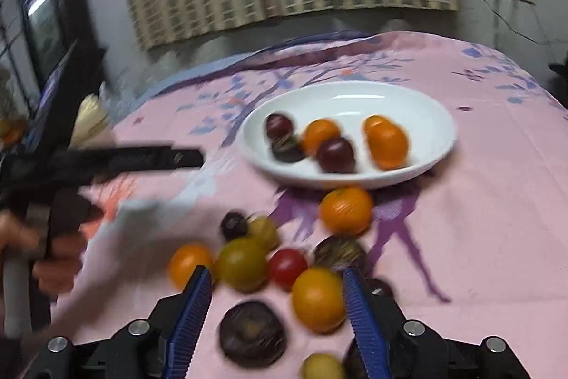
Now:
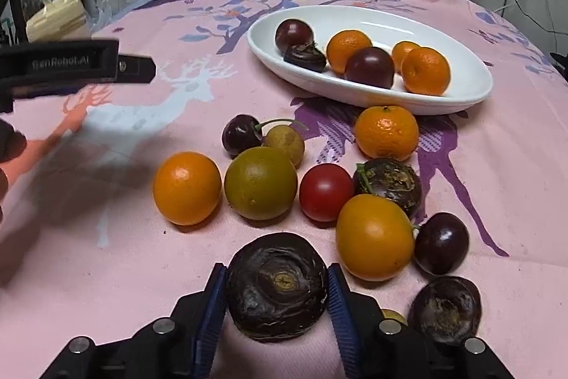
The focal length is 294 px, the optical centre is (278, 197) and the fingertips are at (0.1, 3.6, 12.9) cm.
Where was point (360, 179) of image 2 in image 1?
[312, 257]
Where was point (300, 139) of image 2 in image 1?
[273, 228]
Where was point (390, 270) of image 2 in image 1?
[328, 323]
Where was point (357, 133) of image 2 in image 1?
[320, 216]
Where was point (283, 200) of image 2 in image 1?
[258, 275]
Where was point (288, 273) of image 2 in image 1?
[256, 326]
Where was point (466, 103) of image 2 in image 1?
[425, 166]
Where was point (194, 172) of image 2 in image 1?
[197, 258]
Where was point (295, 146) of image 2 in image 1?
[270, 233]
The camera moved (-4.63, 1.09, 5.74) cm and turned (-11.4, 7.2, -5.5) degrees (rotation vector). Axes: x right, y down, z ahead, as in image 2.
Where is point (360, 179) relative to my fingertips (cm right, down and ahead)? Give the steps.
Match in image 1: (312, 257)
Lens distortion: small
With the camera's turn undone = (312, 257) rotated by (11.4, -7.2, 5.5) degrees = (272, 199)
Parallax in x = 272 - 360 = -88 px
Pixels from centre = 272 - 278 = -6 px
Depth = (focal length * move right - pixels from centre * move ahead) / parallax = (294 * (-4.63) - (-6) * 5.74) / (-88) = (-1361.22 - (-34.44)) / (-88) = -1326.78 / (-88) = 15.1 cm
Right of the camera = (x - centre x) * depth / focal length = (360 - 278) * 15.1 / 294 = 4.2 cm
Down from the camera = (y - centre y) * depth / focal length = (179 - 197) * 15.1 / 294 = -0.9 cm
Offset = (right, down, depth) - fingertips = (4.2, -0.9, 15.1) - (0.1, 3.6, 12.9) = (4.1, -4.5, 2.2) cm
Between the fingers? no
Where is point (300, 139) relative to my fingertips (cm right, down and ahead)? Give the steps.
Match in image 1: (273, 228)
Lens distortion: small
With the camera's turn undone = (273, 228) rotated by (11.4, -7.2, 5.5) degrees = (236, 167)
Parallax in x = 236 - 300 = -64 px
Pixels from centre = 236 - 278 = -42 px
Depth = (focal length * move right - pixels from centre * move ahead) / parallax = (294 * (-4.63) - (-42) * 5.74) / (-64) = (-1361.22 - (-241.08)) / (-64) = -1120.14 / (-64) = 17.5 cm
Right of the camera = (x - centre x) * depth / focal length = (300 - 278) * 17.5 / 294 = 1.3 cm
Down from the camera = (y - centre y) * depth / focal length = (139 - 197) * 17.5 / 294 = -3.5 cm
Offset = (right, down, depth) - fingertips = (1.3, -3.5, 17.5) - (0.1, 3.6, 12.9) = (1.2, -7.1, 4.6) cm
Between the fingers? no
